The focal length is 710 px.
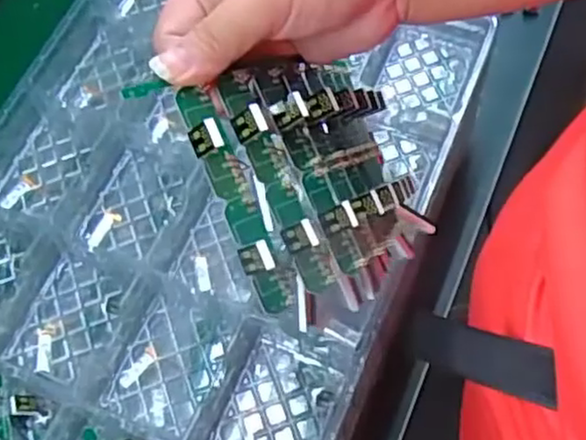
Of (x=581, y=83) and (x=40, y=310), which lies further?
(x=581, y=83)

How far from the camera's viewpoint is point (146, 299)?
1.550 feet

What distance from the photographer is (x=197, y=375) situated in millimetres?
456

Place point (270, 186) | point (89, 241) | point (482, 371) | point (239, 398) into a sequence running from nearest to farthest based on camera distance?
point (270, 186), point (482, 371), point (239, 398), point (89, 241)

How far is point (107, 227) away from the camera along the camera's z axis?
1.644 feet

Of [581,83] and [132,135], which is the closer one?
[132,135]

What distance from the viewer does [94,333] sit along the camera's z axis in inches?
18.48

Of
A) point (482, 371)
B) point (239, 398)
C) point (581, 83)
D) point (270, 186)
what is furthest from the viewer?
point (581, 83)

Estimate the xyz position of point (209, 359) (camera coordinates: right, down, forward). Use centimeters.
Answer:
(-5.4, 9.0, 45.9)

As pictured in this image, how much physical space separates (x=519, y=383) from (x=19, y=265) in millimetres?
342

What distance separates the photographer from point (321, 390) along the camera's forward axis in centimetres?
44.6

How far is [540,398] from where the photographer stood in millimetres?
306

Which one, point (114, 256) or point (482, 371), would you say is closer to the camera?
point (482, 371)

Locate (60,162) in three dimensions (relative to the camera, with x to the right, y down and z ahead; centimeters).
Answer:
(-17.2, -4.3, 52.0)

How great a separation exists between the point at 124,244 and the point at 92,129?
97 mm

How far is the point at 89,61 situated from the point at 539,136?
2.726ft

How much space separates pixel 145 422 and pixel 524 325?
0.795ft

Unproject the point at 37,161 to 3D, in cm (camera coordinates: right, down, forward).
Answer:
(-19.0, -4.4, 52.3)

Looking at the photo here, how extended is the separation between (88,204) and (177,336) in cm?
12.1

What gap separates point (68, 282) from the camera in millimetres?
485

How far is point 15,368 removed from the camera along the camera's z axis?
459 mm

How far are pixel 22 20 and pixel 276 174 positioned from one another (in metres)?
0.54

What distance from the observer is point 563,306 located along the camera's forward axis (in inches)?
11.19
